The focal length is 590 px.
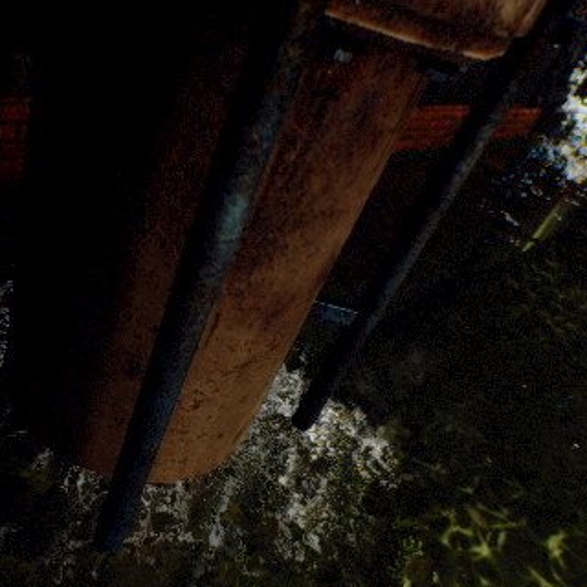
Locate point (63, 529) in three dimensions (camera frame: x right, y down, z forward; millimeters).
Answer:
(-900, 920, 2068)

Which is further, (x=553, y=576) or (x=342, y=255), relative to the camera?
(x=553, y=576)

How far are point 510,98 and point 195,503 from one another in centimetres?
170

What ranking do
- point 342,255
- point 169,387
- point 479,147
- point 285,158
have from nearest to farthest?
point 169,387 < point 285,158 < point 479,147 < point 342,255

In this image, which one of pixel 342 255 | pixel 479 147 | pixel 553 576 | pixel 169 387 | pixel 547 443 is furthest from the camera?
pixel 547 443

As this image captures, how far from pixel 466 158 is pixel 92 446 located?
1465 millimetres

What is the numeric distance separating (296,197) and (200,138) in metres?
0.27

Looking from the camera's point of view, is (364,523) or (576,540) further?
(576,540)

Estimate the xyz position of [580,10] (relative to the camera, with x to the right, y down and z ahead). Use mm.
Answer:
(5495, -5430, 14168)

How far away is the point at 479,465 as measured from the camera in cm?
971

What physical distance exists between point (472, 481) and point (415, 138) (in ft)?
17.4

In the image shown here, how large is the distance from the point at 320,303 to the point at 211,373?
1.99 feet

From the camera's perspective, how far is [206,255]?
1.15 m

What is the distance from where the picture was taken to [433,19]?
4.02 feet

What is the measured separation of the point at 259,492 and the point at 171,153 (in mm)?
1340

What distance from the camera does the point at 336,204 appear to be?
5.24 ft

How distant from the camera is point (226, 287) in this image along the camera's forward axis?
1.57m

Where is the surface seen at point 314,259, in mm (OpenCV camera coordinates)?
(43, -80, 1686)

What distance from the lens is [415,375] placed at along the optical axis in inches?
409

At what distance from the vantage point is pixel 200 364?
1.70 meters

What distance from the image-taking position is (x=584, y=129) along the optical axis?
1255 centimetres

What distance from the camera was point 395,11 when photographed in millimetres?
1178
